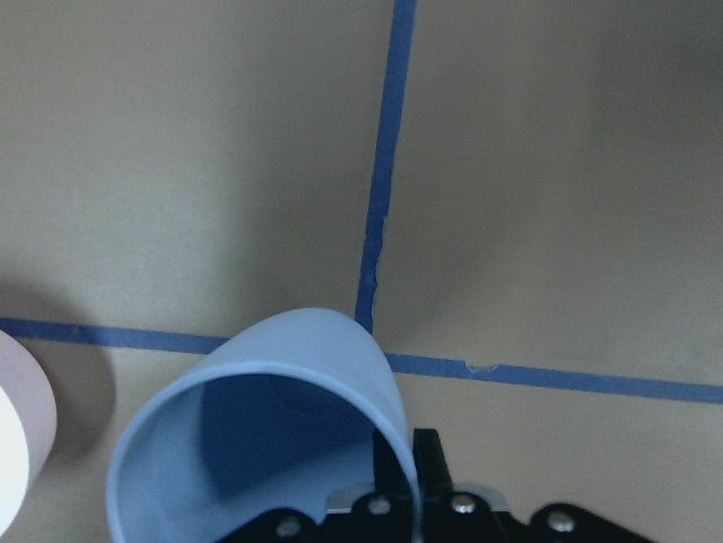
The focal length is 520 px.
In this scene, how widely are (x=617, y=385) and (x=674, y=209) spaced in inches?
3.54

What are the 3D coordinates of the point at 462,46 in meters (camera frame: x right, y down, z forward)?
(0.042, -0.098, 0.230)

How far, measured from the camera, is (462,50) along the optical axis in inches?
9.06

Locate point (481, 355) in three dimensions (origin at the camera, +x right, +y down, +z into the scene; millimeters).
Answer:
(57, 42, 258)

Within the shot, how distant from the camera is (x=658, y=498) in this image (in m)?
0.276

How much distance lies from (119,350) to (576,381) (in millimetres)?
227

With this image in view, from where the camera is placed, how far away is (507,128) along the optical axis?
0.777 ft

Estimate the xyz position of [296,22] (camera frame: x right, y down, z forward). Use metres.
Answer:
(-0.030, -0.108, 0.227)

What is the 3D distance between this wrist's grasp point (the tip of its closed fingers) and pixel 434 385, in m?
0.103

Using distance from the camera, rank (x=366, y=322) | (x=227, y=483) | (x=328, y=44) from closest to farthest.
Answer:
(x=227, y=483)
(x=328, y=44)
(x=366, y=322)

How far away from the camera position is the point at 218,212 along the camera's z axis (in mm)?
243

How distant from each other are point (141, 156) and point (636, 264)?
23.7 centimetres

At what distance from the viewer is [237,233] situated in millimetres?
245

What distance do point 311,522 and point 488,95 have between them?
192 mm

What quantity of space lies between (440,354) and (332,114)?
125mm

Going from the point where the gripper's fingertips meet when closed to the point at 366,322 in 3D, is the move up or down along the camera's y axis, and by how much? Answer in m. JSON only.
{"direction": "up", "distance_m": 0.033}

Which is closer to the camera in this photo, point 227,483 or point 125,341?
point 227,483

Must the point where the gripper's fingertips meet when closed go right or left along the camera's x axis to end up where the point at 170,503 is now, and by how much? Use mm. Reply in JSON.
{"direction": "left", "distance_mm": 70}

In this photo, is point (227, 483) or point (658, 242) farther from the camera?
point (658, 242)

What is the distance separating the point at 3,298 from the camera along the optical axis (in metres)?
0.249

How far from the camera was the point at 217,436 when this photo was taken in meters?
0.191

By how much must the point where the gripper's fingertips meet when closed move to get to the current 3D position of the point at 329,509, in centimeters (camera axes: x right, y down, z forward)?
(-2.0, -0.5, -4.4)

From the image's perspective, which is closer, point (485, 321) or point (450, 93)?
point (450, 93)

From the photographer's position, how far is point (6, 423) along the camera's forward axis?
21.7cm

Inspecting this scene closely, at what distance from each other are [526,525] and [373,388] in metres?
0.051

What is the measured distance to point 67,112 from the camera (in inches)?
9.17

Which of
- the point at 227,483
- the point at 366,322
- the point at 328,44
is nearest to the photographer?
the point at 227,483
